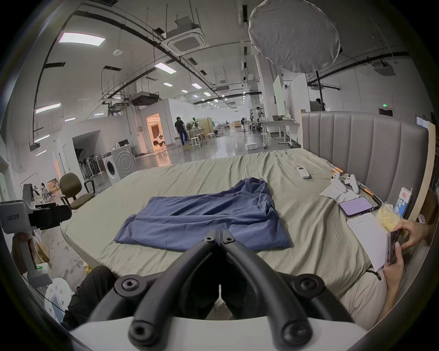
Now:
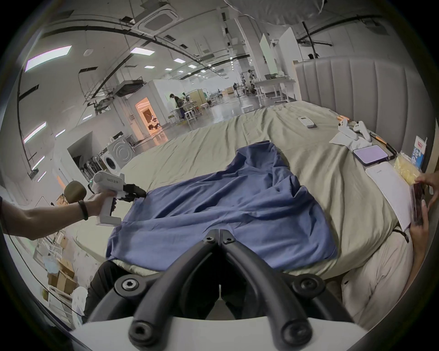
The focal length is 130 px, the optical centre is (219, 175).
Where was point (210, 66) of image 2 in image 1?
[223, 96]
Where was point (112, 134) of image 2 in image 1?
[118, 139]
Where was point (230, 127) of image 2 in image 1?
[234, 167]
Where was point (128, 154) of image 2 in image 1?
[130, 165]
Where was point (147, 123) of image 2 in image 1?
[153, 138]
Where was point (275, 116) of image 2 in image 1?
[276, 162]
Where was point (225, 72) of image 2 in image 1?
[235, 105]
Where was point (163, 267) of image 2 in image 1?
hidden
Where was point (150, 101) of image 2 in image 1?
[161, 118]
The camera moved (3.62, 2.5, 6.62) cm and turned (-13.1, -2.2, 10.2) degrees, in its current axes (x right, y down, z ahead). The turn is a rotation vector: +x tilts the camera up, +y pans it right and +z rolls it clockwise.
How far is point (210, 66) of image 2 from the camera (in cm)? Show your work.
Same point in image 1: (223, 96)
Lens distortion: too large to triangulate
Depth ~ 540.6 cm
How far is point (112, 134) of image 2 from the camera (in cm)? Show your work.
Same point in image 1: (118, 139)
Lens distortion: too large to triangulate
Depth ~ 540.6 cm
